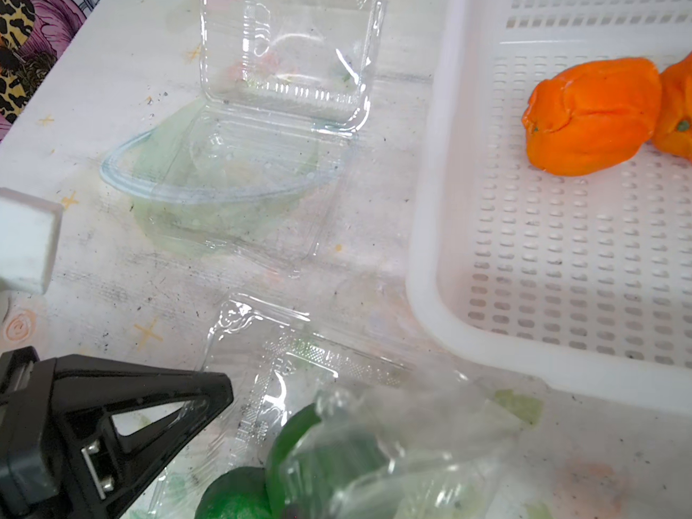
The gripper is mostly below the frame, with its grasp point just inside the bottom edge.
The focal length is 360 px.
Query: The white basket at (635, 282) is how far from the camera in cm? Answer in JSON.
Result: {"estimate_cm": 24.5}
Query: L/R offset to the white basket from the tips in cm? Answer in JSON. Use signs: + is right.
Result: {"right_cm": 22.5}
